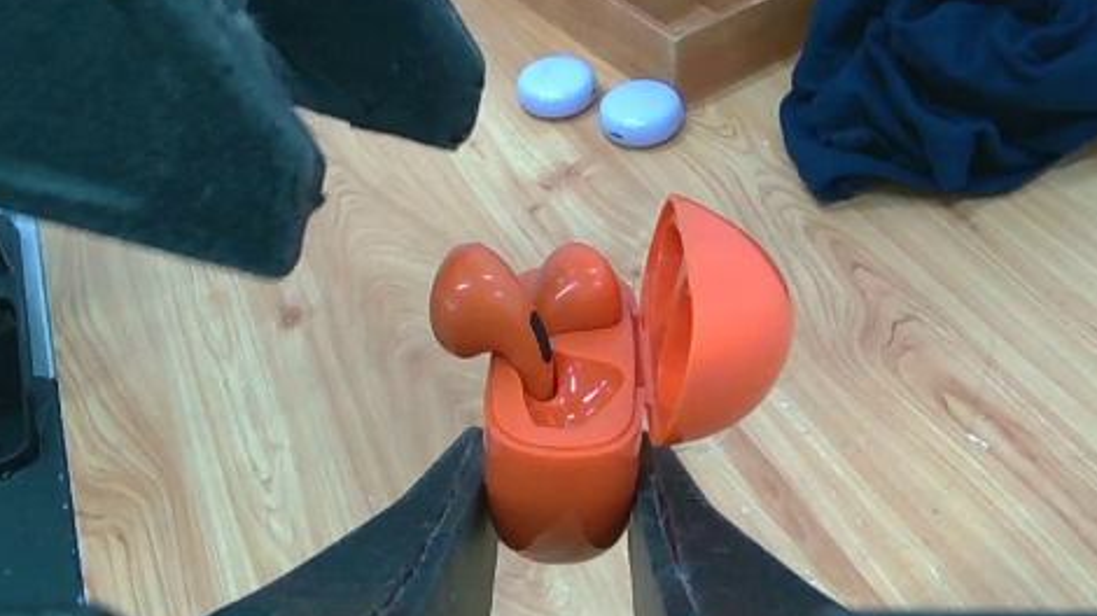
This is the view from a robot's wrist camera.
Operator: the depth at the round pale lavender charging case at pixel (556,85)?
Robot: 551 mm
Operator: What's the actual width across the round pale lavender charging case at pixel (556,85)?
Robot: 47 mm
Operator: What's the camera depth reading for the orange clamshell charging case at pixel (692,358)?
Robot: 106 mm
